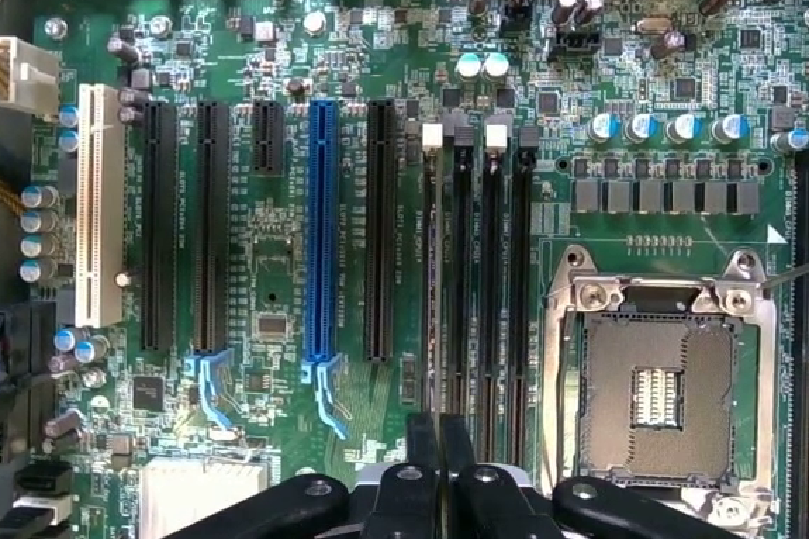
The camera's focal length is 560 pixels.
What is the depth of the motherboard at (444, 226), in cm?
19.8
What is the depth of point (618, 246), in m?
0.191
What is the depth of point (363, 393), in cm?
20.0
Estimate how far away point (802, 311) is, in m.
0.182
